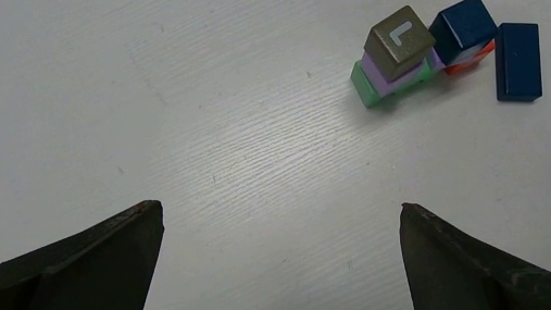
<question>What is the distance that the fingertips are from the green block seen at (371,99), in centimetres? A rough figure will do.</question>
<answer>19 centimetres</answer>
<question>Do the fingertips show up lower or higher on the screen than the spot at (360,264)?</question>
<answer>higher</answer>
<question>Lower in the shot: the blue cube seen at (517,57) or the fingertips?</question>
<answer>the fingertips</answer>
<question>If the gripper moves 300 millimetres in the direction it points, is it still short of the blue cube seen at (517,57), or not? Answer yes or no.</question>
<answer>no</answer>
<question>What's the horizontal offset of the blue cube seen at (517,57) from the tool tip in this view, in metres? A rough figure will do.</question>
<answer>0.18 metres right</answer>
